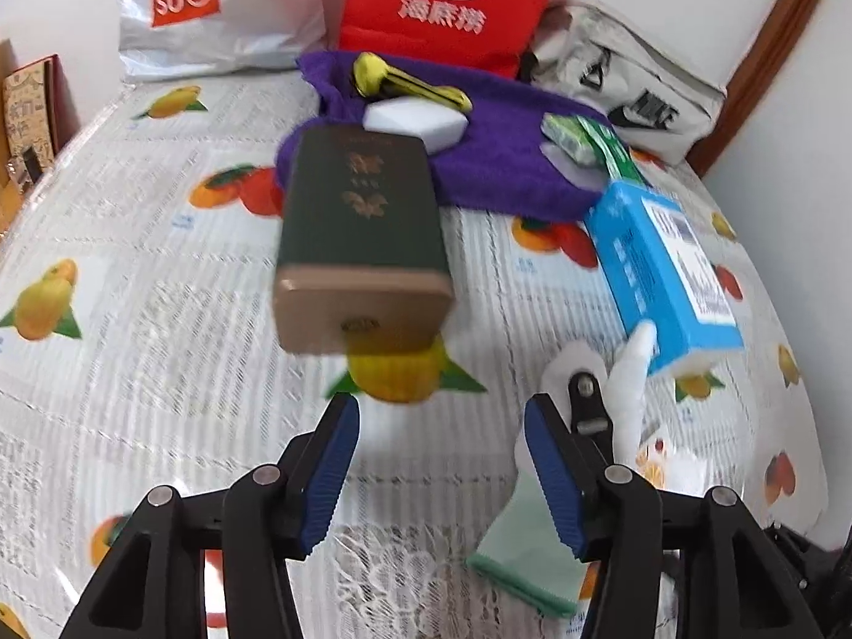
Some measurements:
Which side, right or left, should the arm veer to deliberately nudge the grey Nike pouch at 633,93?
right
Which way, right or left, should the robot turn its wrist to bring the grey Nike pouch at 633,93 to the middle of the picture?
right
